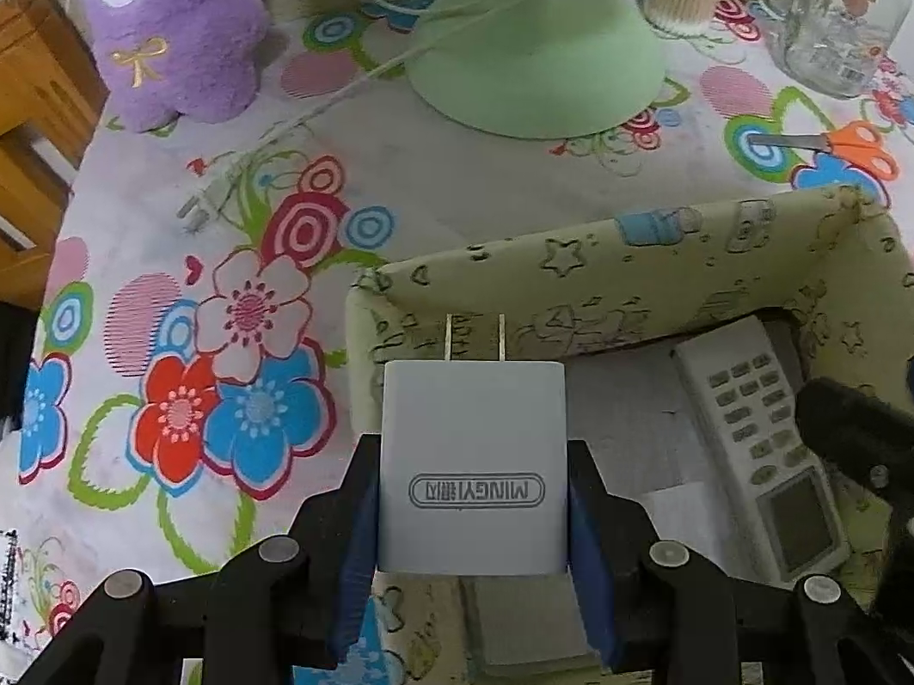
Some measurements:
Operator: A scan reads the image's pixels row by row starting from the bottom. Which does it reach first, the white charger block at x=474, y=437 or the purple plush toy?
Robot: the white charger block
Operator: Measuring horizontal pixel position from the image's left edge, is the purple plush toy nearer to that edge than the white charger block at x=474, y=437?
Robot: yes
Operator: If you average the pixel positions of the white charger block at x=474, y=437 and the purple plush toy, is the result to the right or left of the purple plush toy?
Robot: right
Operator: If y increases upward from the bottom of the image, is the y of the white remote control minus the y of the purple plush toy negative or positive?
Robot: negative
